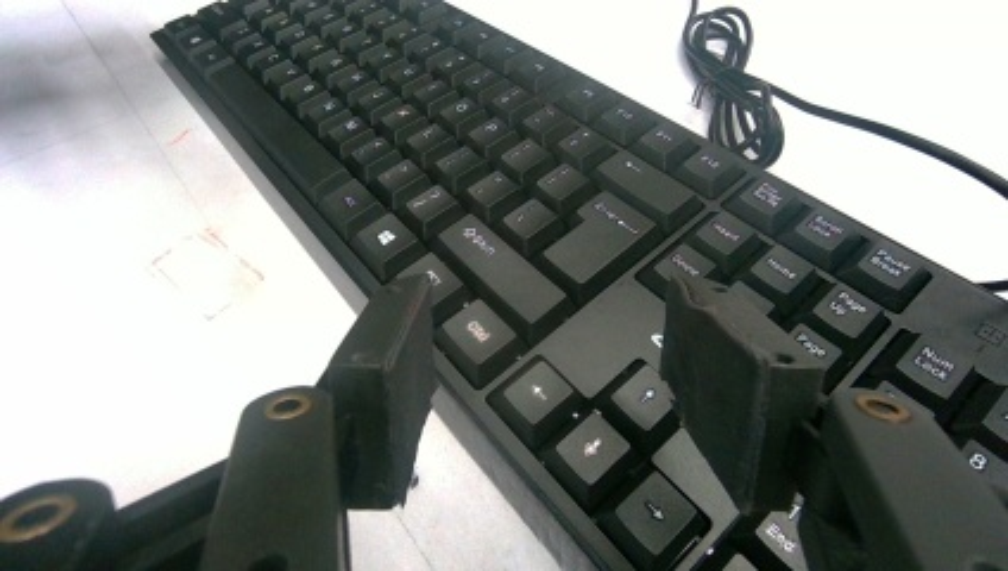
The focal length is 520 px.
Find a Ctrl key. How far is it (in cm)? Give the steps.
Location: (481, 346)
Edge pixels: (454, 314), (502, 370)
Apparent size = √((502 - 454)² + (370 - 314)²) = 74 px
Real size ≈ 2.1 cm
Depth = focal length · real size / apparent size = 520 · 2.1 / 74 = 14.8 cm
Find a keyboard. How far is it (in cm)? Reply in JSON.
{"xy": [474, 172], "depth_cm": 18.1}
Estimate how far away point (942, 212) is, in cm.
18.6
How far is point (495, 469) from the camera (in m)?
0.137
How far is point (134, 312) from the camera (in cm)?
18.0
